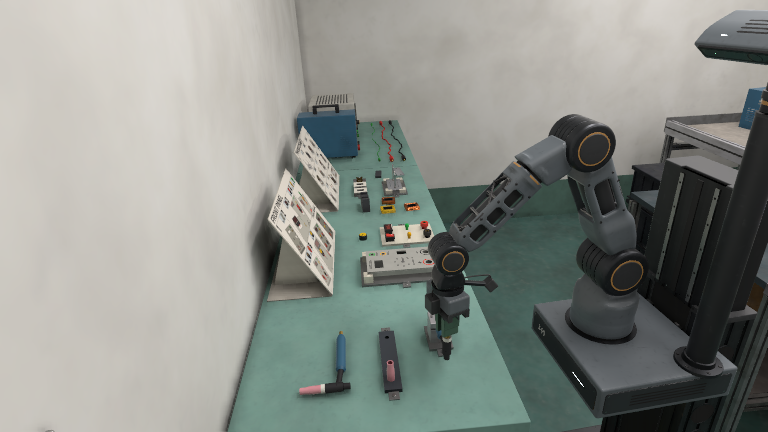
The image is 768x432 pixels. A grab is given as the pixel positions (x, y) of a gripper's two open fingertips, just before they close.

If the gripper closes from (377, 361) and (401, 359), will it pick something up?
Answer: Yes

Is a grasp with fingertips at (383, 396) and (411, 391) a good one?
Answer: No

